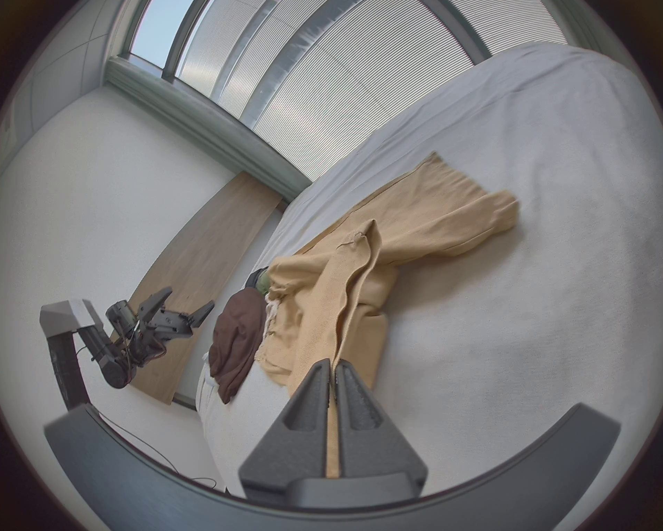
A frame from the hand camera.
From the camera, how far is the point at column 180, row 370?
A. 118.8 cm
B. 60.8 cm
B. 60.8 cm
Along the viewing direction, how far away is the point at column 303, row 205?
A. 94.3 cm
B. 183.1 cm
A. 94.3 cm
Depth estimate for the point at column 353, row 104, please.
A. 83.9 cm
B. 154.4 cm
A. 83.9 cm
closest to cam between the point at column 227, row 170 and the point at column 486, row 351?
A. the point at column 486, row 351
B. the point at column 227, row 170
A. the point at column 486, row 351
How far does the camera sit from the point at column 206, row 166?
A. 318.9 cm
B. 221.4 cm
C. 153.7 cm
D. 106.7 cm
D. 106.7 cm
